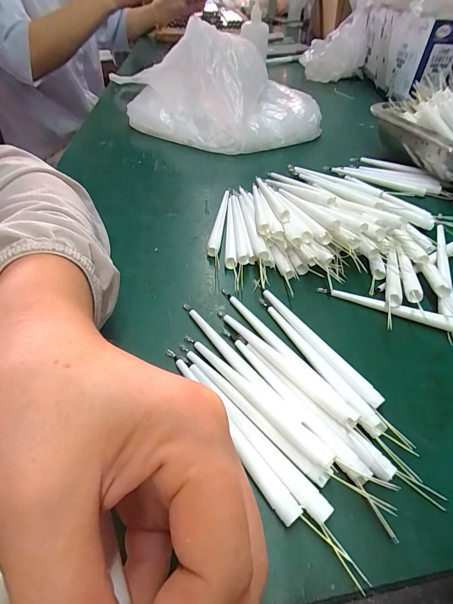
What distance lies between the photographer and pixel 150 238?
0.324 metres

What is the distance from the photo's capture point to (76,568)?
79mm

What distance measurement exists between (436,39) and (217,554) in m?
0.703

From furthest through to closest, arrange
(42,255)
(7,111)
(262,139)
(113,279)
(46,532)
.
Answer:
(7,111) > (262,139) > (113,279) > (42,255) > (46,532)

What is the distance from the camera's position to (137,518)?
0.120 meters

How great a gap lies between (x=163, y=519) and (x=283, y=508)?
0.072 m

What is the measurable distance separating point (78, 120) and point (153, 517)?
977mm

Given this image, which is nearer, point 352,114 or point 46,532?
point 46,532

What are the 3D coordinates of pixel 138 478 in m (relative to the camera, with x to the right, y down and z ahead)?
(-0.025, 0.050, 0.092)

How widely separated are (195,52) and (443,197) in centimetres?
39.4

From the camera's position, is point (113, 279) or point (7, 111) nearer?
point (113, 279)

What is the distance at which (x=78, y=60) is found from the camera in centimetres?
88.6

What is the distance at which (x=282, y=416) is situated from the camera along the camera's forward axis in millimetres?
196

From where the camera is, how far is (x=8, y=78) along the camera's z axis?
81.1 centimetres

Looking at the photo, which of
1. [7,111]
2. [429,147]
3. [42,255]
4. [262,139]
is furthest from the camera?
[7,111]

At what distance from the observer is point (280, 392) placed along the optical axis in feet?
0.677

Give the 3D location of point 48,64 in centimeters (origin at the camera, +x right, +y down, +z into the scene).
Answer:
(-45.1, -59.9, 82.9)

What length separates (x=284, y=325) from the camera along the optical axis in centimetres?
24.8

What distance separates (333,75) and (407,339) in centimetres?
68.2

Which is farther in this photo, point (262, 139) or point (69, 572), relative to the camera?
point (262, 139)

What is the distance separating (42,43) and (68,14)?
0.432 feet

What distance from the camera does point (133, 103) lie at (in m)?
0.500

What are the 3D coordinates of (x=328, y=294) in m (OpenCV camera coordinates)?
(0.086, -0.007, 0.277)
